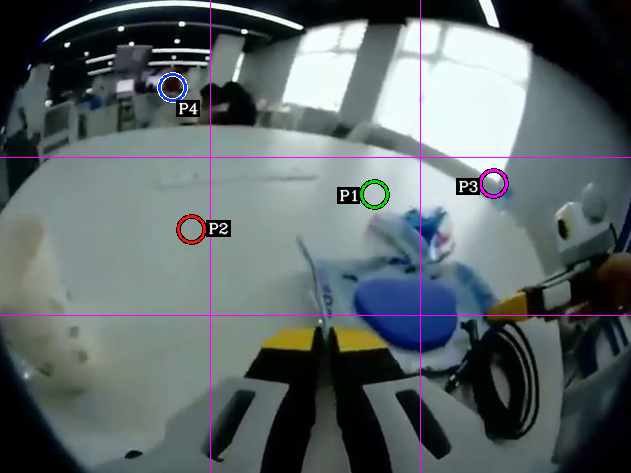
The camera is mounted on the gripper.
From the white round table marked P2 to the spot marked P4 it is 5.75 m.
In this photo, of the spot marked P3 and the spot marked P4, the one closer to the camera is the spot marked P3.
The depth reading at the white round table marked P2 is 0.19 m.
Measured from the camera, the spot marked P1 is 0.42 m away.
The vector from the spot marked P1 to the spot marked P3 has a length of 1.99 m.
